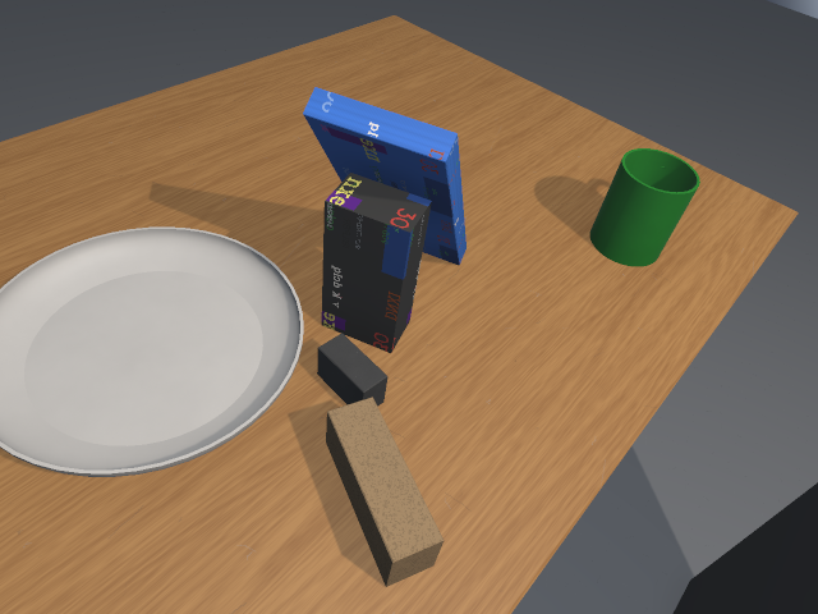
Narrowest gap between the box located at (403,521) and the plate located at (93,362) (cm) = 4
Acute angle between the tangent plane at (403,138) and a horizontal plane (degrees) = 35
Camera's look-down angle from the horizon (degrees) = 46
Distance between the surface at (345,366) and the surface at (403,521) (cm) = 13
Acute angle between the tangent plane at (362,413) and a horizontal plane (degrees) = 0
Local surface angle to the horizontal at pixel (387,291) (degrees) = 90
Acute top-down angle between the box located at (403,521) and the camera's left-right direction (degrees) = 65
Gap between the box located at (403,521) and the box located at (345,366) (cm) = 1
